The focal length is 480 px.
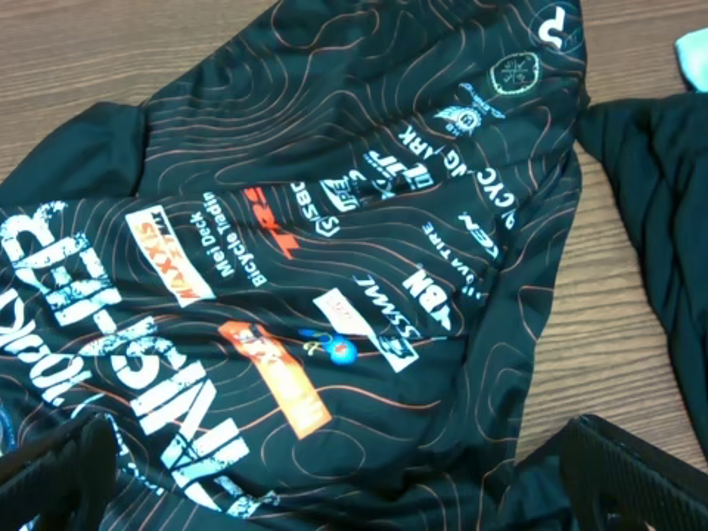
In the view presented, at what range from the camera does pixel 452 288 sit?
0.335 metres

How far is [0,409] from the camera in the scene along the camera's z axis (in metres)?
0.297

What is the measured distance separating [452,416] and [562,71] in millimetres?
278

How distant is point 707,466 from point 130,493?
1.231 feet

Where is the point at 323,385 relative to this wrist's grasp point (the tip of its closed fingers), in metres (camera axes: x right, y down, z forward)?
(-0.017, 0.046, 0.226)

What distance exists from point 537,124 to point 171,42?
11.88 inches

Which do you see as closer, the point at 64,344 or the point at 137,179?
the point at 64,344

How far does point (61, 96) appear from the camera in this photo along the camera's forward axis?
0.372m

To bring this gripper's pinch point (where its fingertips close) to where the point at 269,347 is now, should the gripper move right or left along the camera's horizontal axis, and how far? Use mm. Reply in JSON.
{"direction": "left", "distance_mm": 55}

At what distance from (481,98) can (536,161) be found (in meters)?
0.068

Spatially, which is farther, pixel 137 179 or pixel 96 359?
pixel 137 179

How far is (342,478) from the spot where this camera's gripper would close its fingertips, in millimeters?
236

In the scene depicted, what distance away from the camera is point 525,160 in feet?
1.159

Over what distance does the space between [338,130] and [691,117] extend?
25.5 centimetres

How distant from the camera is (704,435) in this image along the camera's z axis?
321 millimetres

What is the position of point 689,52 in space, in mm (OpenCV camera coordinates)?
(278, -177, 402)

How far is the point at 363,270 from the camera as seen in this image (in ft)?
1.122

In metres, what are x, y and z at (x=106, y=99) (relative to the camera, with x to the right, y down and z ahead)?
(-0.198, -0.133, 0.374)

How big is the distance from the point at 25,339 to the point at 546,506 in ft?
1.159

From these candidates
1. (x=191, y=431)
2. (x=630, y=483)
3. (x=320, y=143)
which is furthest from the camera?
(x=320, y=143)

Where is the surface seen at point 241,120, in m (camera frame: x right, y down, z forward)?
(-0.089, -0.115, 0.374)

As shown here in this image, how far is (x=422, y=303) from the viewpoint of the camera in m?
0.335

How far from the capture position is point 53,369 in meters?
0.306

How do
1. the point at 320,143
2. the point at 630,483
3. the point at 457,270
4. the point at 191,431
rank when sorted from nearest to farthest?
the point at 630,483 < the point at 191,431 < the point at 457,270 < the point at 320,143

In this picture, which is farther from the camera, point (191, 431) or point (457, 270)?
point (457, 270)

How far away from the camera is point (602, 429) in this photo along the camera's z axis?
3.34 inches

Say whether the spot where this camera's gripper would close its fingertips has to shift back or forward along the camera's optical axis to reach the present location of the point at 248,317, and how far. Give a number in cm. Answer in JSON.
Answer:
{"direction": "forward", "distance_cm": 23.3}
